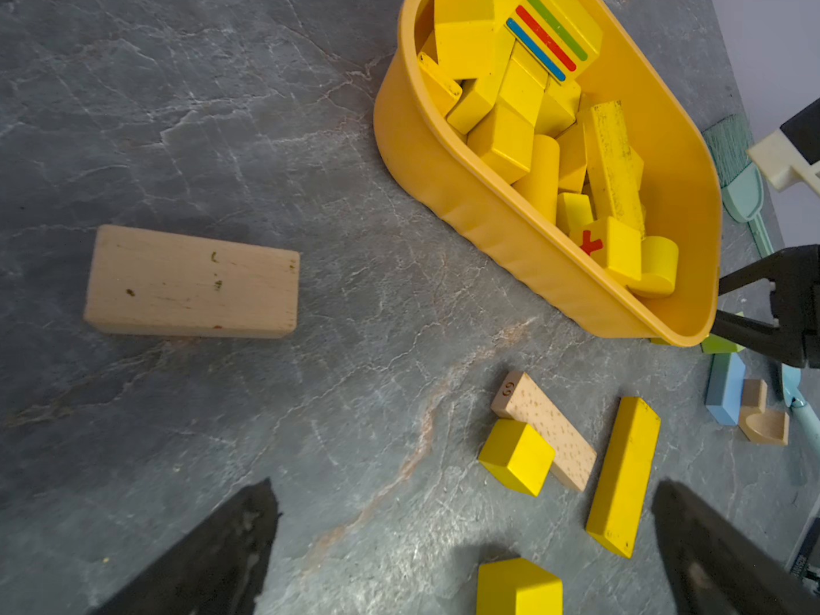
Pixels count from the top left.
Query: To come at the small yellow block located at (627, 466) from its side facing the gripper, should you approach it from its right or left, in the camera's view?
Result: left
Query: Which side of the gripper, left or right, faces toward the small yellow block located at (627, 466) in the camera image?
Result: right
